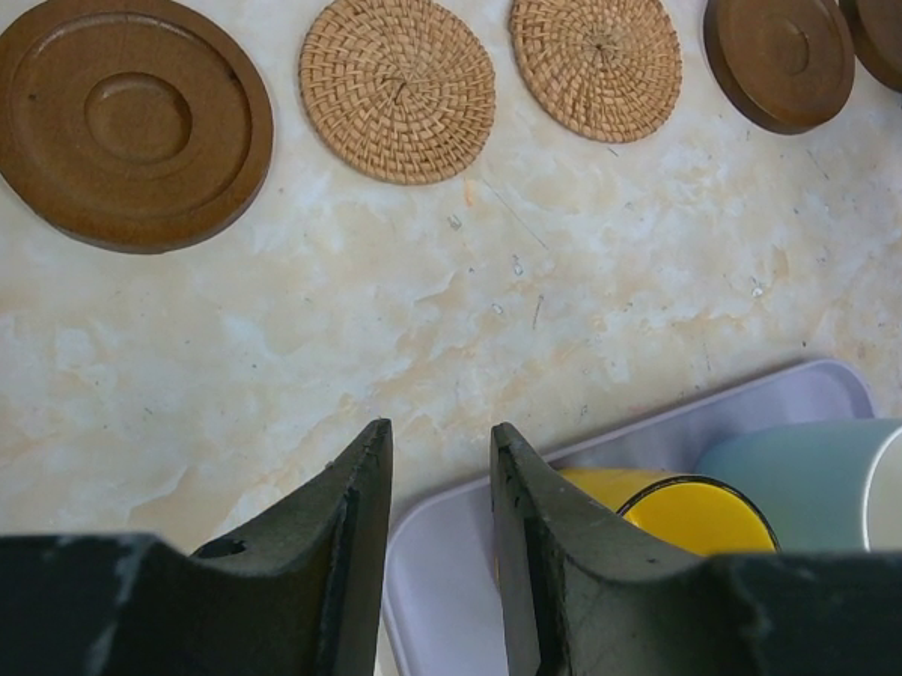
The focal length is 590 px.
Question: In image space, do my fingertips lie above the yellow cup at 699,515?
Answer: Yep.

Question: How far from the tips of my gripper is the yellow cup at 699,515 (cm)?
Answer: About 12.9cm.

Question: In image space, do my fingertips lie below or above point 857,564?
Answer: The fingertips appear above point 857,564 in the frame.

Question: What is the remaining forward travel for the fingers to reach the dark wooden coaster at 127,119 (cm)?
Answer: Something like 14.9cm.

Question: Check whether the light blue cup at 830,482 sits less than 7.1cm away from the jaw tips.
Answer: nope

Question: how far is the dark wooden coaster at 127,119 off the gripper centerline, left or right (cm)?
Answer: Should be 13.1cm to the left.

